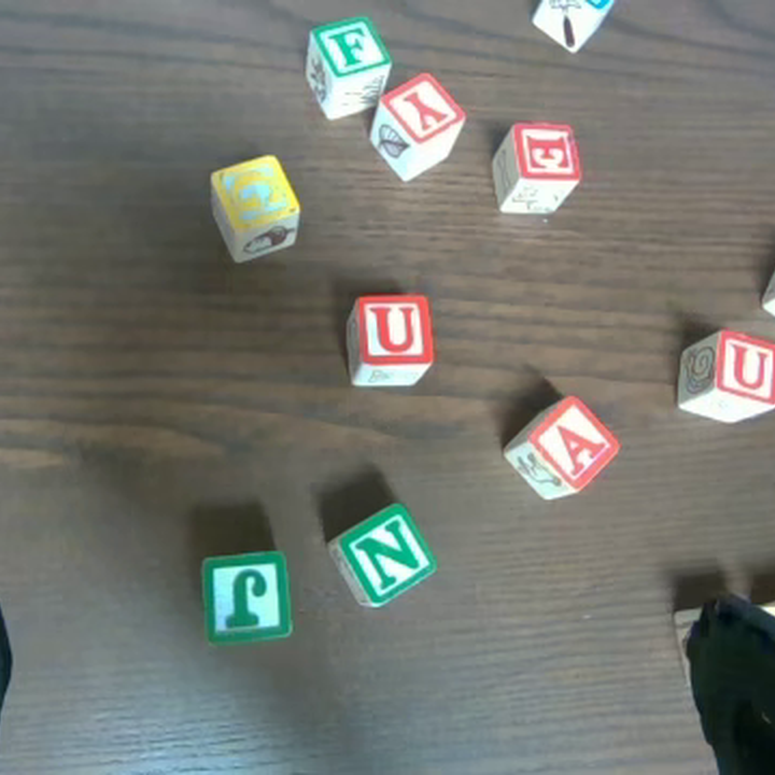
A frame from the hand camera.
the green block at pixel (244, 578) left-right offset: Left 3.5 cm.
the yellow-faced cube at pixel (255, 194) left-right offset: Left 3.7 cm.
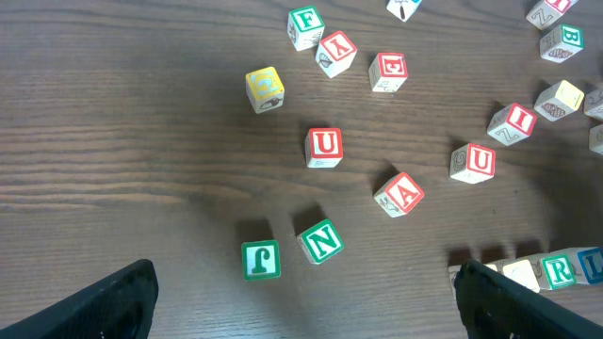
the green block at pixel (260, 250) left-right offset: Left 3.5 cm.
the yellow-faced cube at pixel (265, 88) left-right offset: Left 3.7 cm.
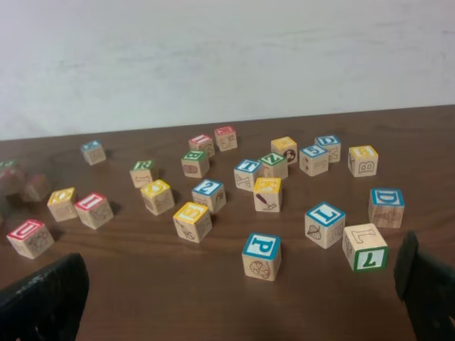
the yellow block at pixel (266, 184) left-right offset: Right 3.1 cm.
the yellow-faced cube at pixel (191, 218) left-right offset: Left 5.4 cm.
